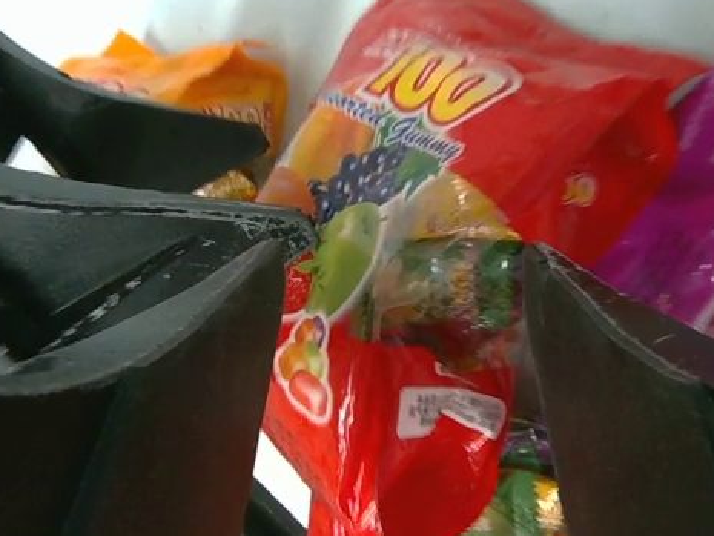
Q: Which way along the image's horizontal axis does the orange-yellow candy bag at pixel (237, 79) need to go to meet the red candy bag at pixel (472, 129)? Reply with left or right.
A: right
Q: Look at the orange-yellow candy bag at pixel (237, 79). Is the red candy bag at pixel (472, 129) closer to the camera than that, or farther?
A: closer
